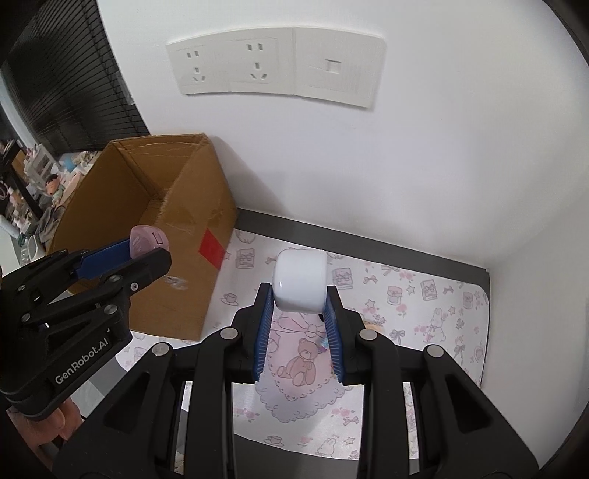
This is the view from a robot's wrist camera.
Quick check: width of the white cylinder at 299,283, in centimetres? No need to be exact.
around 3 cm

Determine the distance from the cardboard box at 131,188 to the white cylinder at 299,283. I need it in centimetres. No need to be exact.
around 52 cm

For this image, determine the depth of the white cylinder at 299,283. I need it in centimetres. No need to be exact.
around 11 cm

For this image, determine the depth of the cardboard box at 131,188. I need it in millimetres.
around 425 mm

